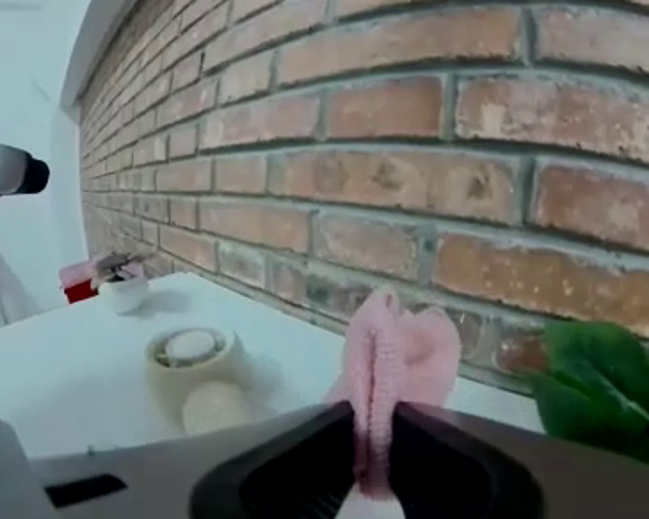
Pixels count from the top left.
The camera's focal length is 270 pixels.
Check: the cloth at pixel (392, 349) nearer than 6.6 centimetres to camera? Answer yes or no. no
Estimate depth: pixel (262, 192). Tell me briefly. Along the camera's viewing axis, pixel (262, 192) is 30.2 centimetres out.
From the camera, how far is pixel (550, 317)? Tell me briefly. Pixel (550, 317) sits 14.5 centimetres from the camera.
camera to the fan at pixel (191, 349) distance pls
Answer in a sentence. In camera coordinates, the fan at pixel (191, 349) has a depth of 17.3 centimetres.
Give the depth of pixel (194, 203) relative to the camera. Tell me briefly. The camera is separated from pixel (194, 203) by 40.7 centimetres.
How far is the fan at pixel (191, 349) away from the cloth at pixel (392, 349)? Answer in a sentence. The 3D distance between the fan at pixel (191, 349) and the cloth at pixel (392, 349) comes to 14.1 centimetres.
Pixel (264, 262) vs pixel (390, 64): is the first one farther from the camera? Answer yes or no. yes
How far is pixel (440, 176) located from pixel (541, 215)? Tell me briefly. distance from pixel (440, 176) to pixel (541, 215) is roughly 7.7 centimetres
